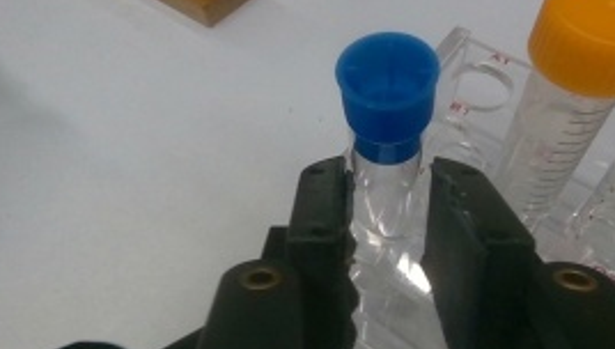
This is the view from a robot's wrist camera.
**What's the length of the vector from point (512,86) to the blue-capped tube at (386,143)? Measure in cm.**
approx. 8.3 centimetres

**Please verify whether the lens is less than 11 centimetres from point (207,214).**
no

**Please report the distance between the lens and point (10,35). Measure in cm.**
approx. 27.2 centimetres

